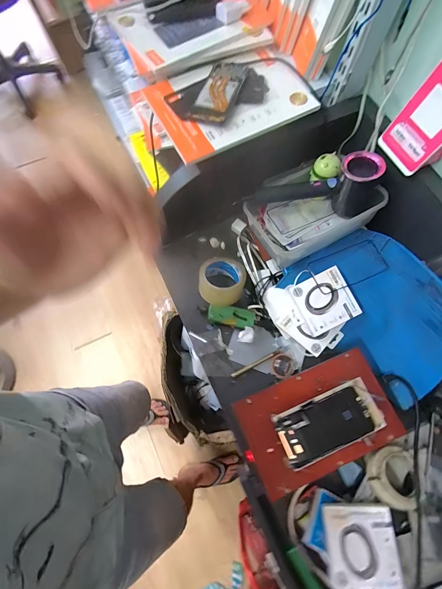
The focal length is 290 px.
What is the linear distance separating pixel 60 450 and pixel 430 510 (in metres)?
0.598

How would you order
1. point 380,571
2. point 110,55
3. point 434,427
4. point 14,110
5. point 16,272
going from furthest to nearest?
point 14,110 → point 110,55 → point 434,427 → point 380,571 → point 16,272

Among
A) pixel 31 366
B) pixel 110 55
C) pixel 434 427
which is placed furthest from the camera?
pixel 110 55

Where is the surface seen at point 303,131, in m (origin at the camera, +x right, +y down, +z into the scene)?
(0.158, -0.311, 0.553)

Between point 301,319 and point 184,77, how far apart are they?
0.513 meters

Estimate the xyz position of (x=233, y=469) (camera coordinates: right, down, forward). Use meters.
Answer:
(0.052, 0.726, 1.197)

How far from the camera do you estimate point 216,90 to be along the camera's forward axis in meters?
0.513

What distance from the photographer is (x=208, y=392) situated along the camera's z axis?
1.221 metres

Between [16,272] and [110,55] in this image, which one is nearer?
[16,272]

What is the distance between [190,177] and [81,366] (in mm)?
1195

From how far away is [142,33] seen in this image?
592 millimetres

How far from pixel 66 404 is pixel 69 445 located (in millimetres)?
127

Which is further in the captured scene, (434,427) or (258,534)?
(258,534)

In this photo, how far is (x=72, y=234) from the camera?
211mm

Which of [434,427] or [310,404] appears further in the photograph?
[434,427]

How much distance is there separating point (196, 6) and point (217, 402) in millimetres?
1200

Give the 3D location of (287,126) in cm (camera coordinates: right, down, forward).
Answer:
(12.1, -30.7, 52.7)

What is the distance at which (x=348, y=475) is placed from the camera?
22.12 inches

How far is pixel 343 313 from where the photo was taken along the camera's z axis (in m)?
0.558

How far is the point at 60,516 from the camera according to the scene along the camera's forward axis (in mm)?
322

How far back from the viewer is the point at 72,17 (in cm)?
157.8

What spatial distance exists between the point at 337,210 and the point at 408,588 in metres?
0.654

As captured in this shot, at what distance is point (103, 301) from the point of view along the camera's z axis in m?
1.373
